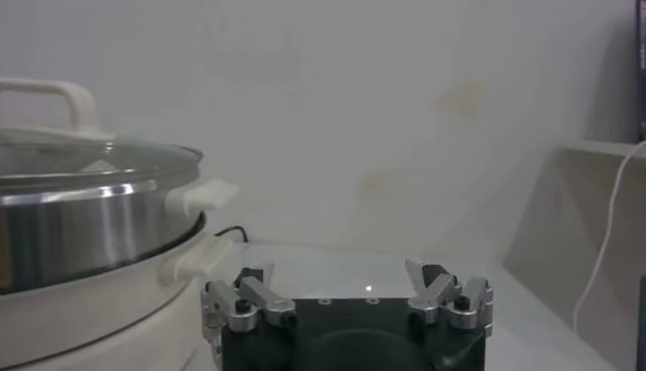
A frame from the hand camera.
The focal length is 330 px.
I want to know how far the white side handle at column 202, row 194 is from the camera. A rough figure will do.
About 30 cm
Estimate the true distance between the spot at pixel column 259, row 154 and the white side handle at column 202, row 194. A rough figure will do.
About 40 cm
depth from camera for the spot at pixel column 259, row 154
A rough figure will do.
About 69 cm
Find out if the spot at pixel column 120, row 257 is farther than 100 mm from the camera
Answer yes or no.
Yes
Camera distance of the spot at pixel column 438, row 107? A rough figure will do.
About 64 cm
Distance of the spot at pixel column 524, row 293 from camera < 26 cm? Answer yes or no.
No
